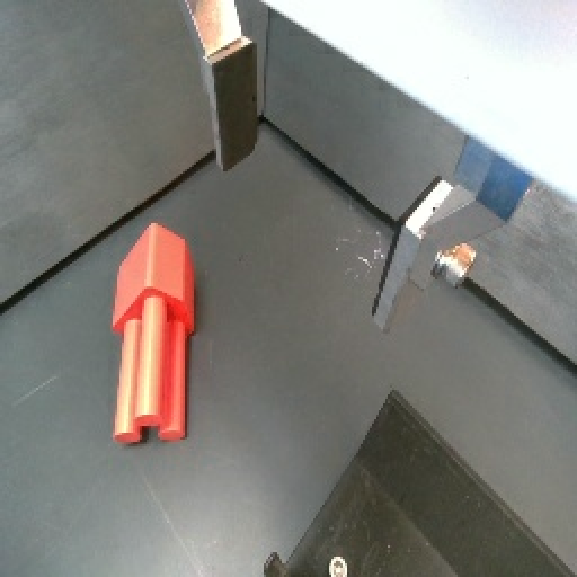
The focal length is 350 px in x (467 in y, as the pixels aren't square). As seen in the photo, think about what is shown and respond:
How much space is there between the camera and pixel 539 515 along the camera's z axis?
0.695 ft

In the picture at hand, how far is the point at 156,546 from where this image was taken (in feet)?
0.67

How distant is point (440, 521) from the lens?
19.5 centimetres

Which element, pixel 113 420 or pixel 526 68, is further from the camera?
pixel 113 420

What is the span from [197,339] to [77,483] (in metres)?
0.10

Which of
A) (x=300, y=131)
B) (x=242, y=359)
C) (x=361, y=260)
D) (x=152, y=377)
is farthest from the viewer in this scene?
(x=300, y=131)

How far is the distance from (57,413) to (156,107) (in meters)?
0.21

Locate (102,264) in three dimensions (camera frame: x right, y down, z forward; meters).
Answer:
(-0.154, -0.017, 0.302)

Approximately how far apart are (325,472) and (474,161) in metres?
0.17

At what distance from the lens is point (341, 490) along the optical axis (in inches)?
8.36

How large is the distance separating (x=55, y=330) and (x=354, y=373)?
0.756ft

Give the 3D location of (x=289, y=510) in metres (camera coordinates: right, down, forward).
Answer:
(0.005, 0.100, 0.213)

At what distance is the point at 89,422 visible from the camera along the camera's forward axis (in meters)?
0.24

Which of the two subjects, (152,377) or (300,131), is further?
(300,131)

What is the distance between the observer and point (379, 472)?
0.21 metres

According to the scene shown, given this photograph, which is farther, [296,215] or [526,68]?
[296,215]

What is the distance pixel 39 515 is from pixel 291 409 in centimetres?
16.2

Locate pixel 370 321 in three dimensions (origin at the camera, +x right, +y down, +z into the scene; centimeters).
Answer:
(7.0, 1.8, 27.6)

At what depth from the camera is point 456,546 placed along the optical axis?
19.1cm

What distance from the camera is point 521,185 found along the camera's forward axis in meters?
0.09

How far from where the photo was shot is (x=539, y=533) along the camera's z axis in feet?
0.68

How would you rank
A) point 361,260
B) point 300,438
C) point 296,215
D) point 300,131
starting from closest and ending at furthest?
point 300,438 → point 361,260 → point 296,215 → point 300,131

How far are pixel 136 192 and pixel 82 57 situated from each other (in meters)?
0.09
